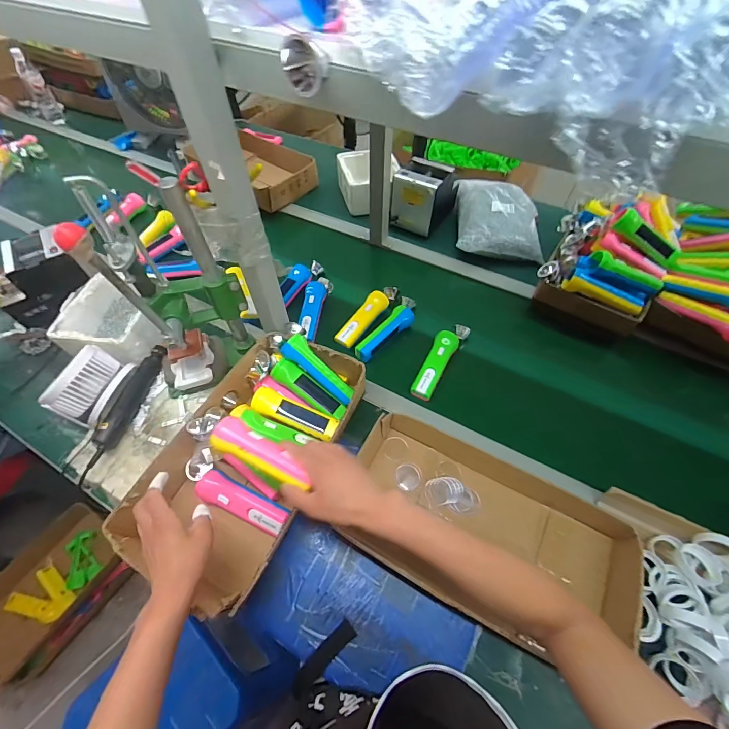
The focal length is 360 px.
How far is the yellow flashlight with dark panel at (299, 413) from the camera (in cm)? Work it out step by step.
Edge pixels: (252, 395), (335, 434)
Physical size ≈ 15.8 cm
Size in the image = √((335 − 252)² + (434 − 395)²) = 92 px
Depth = focal length × physical size / size in the image = 360 × 15.8 / 92 = 61.8 cm
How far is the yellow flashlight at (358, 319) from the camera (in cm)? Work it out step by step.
Edge pixels: (384, 293), (341, 345)
Physical size ≈ 15.0 cm
Size in the image = √((384 − 341)² + (345 − 293)²) = 67 px
Depth = focal length × physical size / size in the image = 360 × 15.0 / 67 = 80.6 cm
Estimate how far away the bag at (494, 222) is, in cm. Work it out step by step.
Edge pixels: (457, 222), (536, 222)
Physical size ≈ 21.0 cm
Size in the image = 536 − 457 = 79 px
Depth = focal length × physical size / size in the image = 360 × 21.0 / 79 = 95.7 cm
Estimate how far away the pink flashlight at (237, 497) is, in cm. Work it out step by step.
Edge pixels: (187, 462), (280, 532)
Physical size ≈ 19.2 cm
Size in the image = √((280 − 187)² + (532 − 462)²) = 116 px
Depth = focal length × physical size / size in the image = 360 × 19.2 / 116 = 59.6 cm
